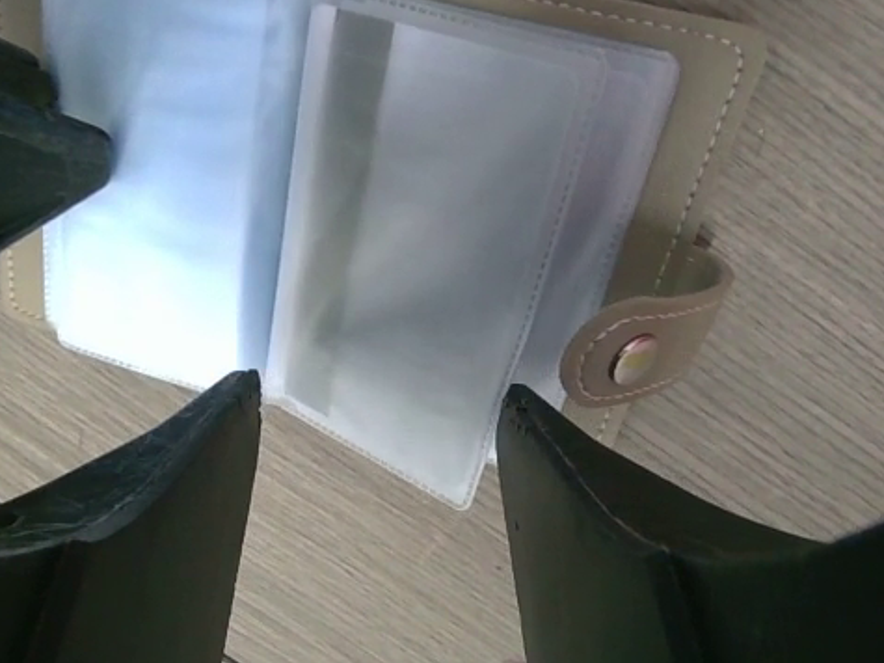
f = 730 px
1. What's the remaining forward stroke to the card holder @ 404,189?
Around 31 millimetres forward.
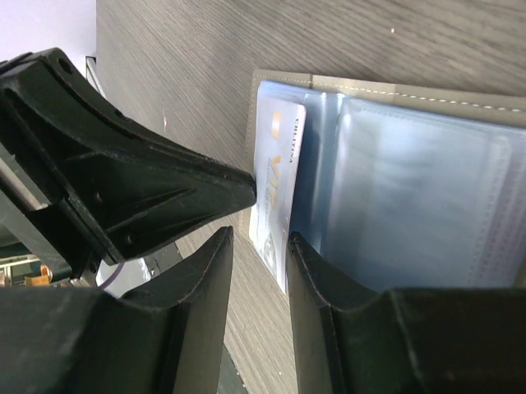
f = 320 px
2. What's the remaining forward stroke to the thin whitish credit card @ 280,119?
Around 36 millimetres forward.
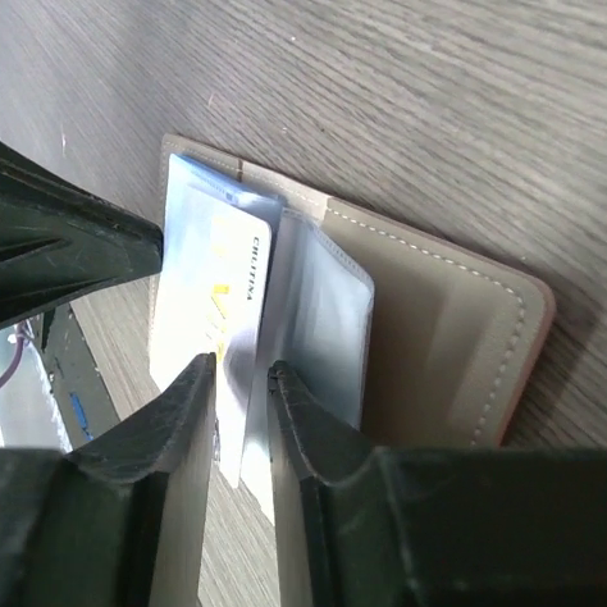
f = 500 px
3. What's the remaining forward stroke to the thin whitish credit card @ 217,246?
Around 31 millimetres forward.
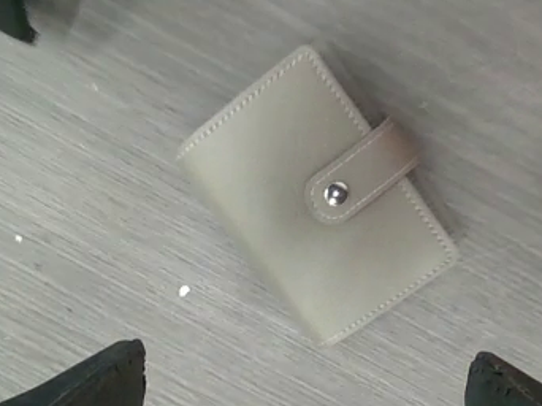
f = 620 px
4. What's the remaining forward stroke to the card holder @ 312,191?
Around 115 millimetres forward.
